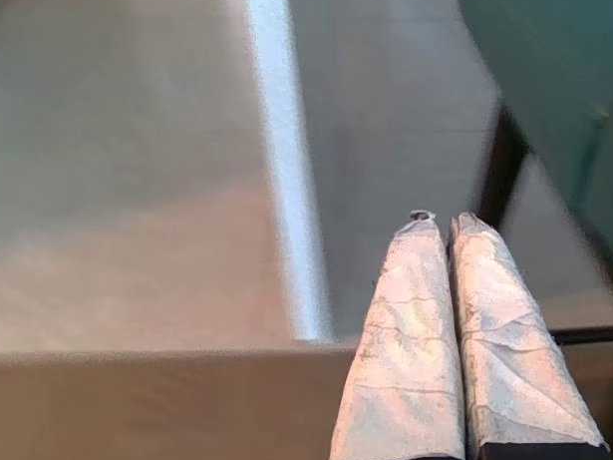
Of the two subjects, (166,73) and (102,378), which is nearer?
(102,378)

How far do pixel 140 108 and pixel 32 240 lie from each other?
470 millimetres

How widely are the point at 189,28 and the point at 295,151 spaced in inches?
49.54

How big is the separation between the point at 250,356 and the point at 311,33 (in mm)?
466

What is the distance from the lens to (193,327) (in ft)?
3.357

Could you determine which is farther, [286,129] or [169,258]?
[169,258]

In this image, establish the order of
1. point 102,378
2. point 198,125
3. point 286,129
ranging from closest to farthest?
point 286,129 < point 102,378 < point 198,125

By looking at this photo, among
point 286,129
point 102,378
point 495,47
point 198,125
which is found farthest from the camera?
point 198,125

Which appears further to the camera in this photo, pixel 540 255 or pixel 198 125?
pixel 198 125

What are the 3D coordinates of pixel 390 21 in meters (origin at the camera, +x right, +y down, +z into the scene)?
(0.244, -0.588, 1.840)

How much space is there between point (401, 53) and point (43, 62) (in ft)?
3.027

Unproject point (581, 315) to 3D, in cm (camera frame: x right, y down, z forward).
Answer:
(43.7, 13.5, 96.5)

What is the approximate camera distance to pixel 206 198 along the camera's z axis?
4.195ft

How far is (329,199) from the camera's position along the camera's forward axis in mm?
1136

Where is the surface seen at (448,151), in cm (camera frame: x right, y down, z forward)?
(30.1, -16.6, 133.8)

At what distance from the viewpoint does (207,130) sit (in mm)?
1468

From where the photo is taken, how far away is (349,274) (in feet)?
3.552

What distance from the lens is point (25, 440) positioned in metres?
0.898

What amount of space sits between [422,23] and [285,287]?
107.1cm

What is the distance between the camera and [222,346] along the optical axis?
990 millimetres

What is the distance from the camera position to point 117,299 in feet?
3.557

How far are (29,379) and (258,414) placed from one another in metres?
0.347

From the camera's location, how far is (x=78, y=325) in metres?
1.049
